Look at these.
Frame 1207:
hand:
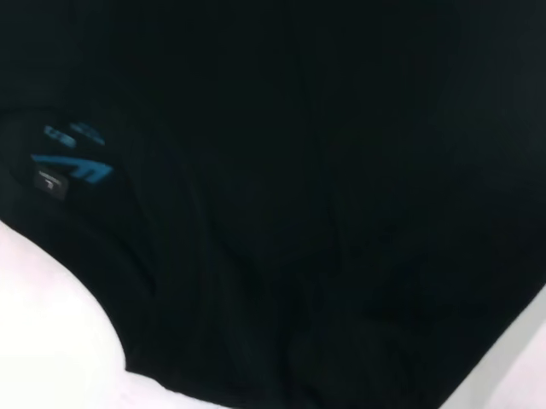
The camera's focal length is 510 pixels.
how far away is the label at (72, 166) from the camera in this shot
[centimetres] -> 26
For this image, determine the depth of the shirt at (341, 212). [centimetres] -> 22
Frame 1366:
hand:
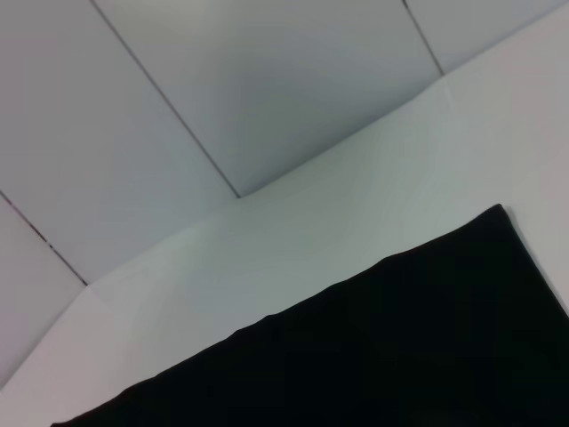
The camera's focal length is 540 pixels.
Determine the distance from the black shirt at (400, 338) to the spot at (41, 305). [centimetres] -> 82
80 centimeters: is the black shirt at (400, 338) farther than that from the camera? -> Nope.
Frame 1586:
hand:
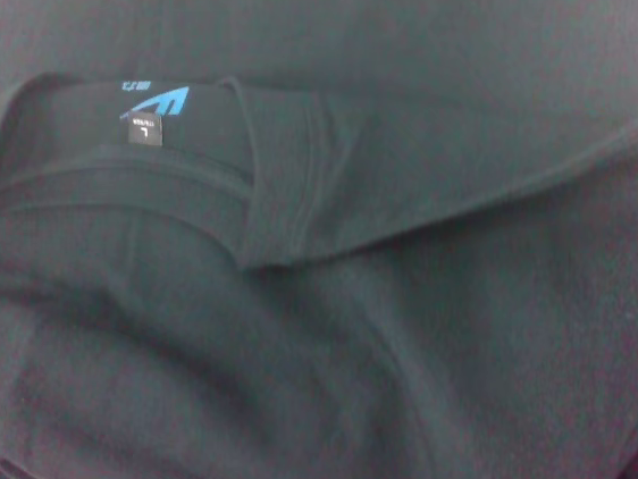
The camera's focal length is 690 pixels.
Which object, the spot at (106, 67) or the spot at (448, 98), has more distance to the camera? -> spot at (106, 67)
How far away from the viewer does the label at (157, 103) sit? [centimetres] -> 33
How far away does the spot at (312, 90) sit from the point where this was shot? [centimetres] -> 30
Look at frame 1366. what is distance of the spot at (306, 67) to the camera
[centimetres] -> 81
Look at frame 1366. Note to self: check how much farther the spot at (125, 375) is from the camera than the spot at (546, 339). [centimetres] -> 32
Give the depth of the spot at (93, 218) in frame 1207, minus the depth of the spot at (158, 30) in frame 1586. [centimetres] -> -10
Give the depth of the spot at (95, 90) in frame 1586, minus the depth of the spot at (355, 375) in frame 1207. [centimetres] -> 13
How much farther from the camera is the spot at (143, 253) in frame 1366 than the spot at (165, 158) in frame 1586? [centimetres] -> 72
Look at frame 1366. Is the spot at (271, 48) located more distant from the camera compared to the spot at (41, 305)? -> Nope.
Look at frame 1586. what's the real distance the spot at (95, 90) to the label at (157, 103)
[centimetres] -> 4
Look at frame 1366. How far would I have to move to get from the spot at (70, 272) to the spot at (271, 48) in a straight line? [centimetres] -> 61
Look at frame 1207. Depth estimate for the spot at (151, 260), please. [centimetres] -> 24
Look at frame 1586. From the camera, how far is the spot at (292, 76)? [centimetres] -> 31
